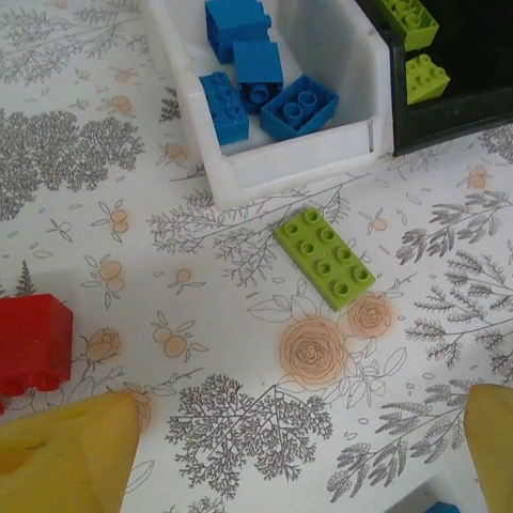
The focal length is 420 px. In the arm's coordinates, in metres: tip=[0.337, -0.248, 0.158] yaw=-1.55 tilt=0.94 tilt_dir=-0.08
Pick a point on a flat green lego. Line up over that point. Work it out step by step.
Flat green lego: at (324, 257)
Where the gripper would land: (265, 446)
Error right in the picture ≈ 0.033 m
Error up in the picture ≈ 0.105 m
Picture right, in the arm's axes = (cos(yaw), sin(yaw)) = (cos(-1.55), sin(-1.55)) = (0.021, -1.000)
Picture up, in the arm's axes = (-sin(yaw), cos(yaw)) = (1.000, 0.021)
Move = error right × picture right + error up × picture up = 0.033 × (0.021, -1.000) + 0.105 × (1.000, 0.021) = (0.106, -0.031) m
Goal = tip + move = (0.337, -0.248) + (0.106, -0.031) = (0.443, -0.279) m
Distance to move = √(0.106² + (-0.031)²) = 0.110 m
Lined up before moving (within 0.02 m)? 0.110 ≥ 0.02, so no
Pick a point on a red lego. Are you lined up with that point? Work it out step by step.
Red lego: at (20, 344)
Where the gripper would land: (265, 446)
Error right in the picture ≈ -0.118 m
Error up in the picture ≈ 0.041 m
Picture right, in the arm's axes = (cos(yaw), sin(yaw)) = (cos(-1.55), sin(-1.55)) = (0.021, -1.000)
Picture up, in the arm's axes = (-sin(yaw), cos(yaw)) = (1.000, 0.021)
Move = error right × picture right + error up × picture up = -0.118 × (0.021, -1.000) + 0.041 × (1.000, 0.021) = (0.039, 0.119) m
Goal = tip + move = (0.337, -0.248) + (0.039, 0.119) = (0.376, -0.129) m
Distance to move = √(0.039² + 0.119²) = 0.125 m
Lined up (within 0.02 m)? 0.125 ≥ 0.02, so no
